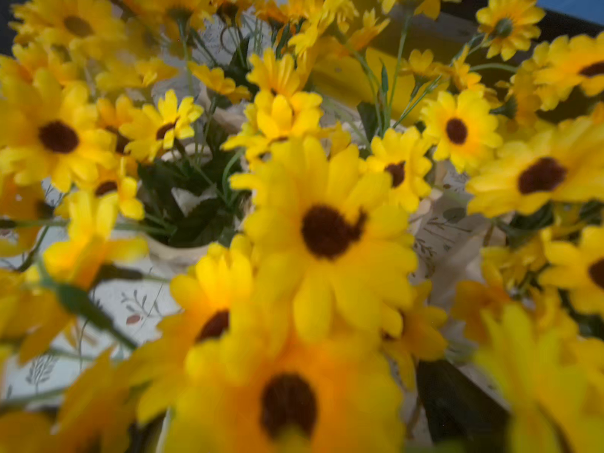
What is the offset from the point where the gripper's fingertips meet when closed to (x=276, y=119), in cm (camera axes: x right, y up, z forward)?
(-1.1, 9.2, 1.2)

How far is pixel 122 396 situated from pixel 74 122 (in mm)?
101

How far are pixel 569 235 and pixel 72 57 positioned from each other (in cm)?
22.0

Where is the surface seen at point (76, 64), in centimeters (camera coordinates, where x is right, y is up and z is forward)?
(-10.5, 7.0, 11.6)

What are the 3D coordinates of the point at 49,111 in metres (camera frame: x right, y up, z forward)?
(-0.100, 0.043, 0.099)

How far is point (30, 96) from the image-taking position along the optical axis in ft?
0.31

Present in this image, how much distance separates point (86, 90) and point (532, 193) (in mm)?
175

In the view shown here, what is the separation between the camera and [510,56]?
0.17 metres

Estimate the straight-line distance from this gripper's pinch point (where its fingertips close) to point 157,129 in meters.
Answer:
0.13

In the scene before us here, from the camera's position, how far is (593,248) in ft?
0.28

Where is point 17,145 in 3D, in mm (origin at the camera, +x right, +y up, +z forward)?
(-105, 28, 92)

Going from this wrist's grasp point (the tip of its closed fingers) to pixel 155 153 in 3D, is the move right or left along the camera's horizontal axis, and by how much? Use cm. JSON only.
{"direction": "left", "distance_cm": 7.2}

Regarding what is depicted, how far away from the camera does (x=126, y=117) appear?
0.399 feet

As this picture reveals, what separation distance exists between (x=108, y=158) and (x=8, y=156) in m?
0.03

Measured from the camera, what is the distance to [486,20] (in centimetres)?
17.4

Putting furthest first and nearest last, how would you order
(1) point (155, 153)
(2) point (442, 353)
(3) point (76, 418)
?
(1) point (155, 153), (2) point (442, 353), (3) point (76, 418)

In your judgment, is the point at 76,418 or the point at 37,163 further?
the point at 37,163

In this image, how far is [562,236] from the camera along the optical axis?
0.310 feet

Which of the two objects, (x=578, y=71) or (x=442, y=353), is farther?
(x=578, y=71)

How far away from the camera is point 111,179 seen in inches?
4.36

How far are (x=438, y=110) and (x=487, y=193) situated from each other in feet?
0.17

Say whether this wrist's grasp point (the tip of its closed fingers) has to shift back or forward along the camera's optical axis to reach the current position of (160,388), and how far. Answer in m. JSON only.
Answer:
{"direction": "back", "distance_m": 0.038}

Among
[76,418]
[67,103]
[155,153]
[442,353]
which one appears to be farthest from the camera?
[155,153]

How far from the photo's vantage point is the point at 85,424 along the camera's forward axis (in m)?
0.05

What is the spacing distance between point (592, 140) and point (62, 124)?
0.619 ft

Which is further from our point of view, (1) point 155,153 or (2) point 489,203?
(1) point 155,153

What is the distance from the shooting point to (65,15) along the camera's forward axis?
0.12 meters
